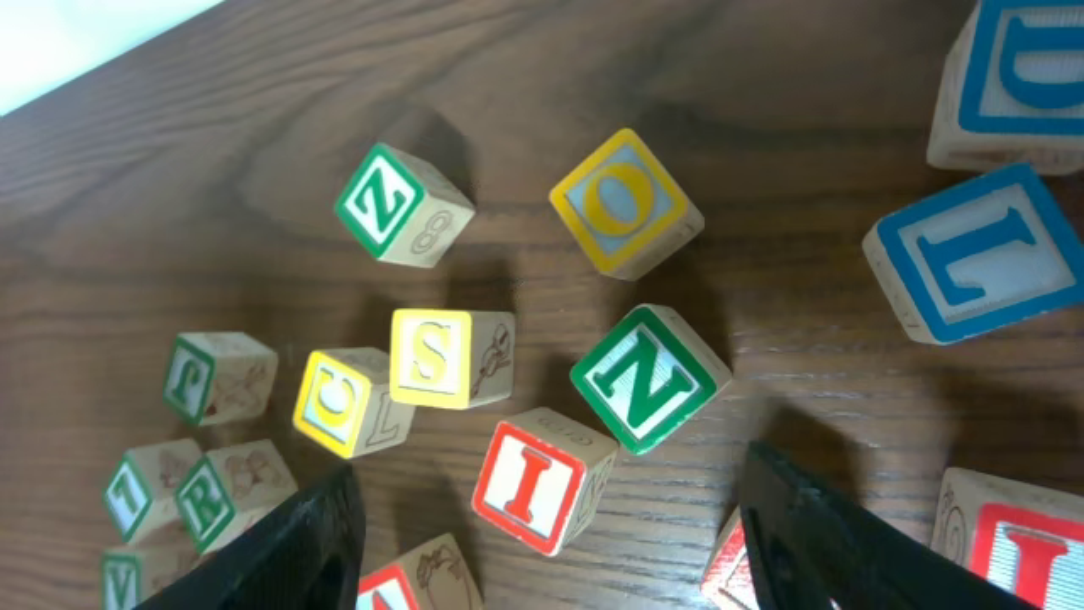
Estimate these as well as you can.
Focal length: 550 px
Quick check: the yellow-topped cube at (449, 344) wider than 0.8 inches? Write 1 for yes and 0 for no.

1

Estimate depth: the red-lettered wooden cube at (551, 458). (in inches)

~6.0 inches

